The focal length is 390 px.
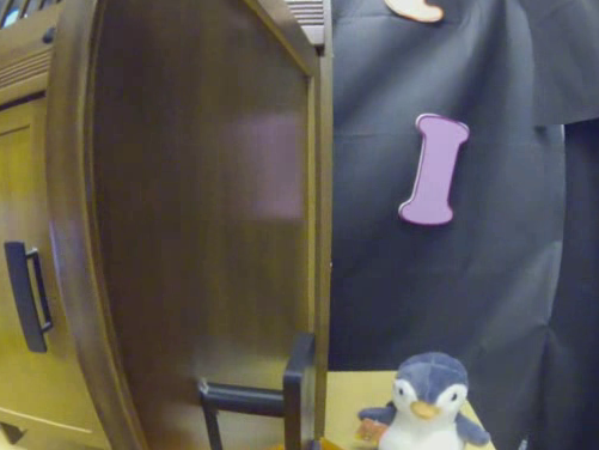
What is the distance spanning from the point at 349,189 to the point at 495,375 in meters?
0.70

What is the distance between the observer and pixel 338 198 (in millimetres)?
878

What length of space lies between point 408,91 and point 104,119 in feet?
2.94

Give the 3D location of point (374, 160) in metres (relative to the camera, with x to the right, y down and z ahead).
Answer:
(0.174, -0.174, 0.872)

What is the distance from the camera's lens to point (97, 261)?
9.1 cm

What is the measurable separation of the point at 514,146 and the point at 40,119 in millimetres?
995

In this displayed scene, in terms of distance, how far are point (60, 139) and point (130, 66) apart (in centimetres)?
3.4

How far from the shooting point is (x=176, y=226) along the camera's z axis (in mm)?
130

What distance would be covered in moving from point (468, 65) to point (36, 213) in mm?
999

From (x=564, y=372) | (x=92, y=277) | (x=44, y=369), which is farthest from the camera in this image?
(x=564, y=372)

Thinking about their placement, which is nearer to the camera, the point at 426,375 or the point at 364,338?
the point at 426,375

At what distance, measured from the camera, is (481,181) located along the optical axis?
34.76 inches

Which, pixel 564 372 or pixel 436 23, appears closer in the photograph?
pixel 564 372

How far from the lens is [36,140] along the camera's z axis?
342mm

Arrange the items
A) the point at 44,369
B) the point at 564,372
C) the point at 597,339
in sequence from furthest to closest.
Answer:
the point at 564,372, the point at 597,339, the point at 44,369

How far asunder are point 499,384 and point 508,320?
21.9 centimetres

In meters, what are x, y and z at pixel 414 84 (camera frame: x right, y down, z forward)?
(0.276, -0.405, 0.858)

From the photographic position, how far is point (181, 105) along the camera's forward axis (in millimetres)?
129

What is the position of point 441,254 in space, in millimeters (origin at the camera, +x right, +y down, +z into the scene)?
(354, 73, 901)

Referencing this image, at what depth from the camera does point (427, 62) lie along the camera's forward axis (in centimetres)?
85.5

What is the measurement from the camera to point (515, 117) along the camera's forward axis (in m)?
0.86

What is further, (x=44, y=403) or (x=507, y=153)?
(x=507, y=153)

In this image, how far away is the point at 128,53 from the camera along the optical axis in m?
0.10
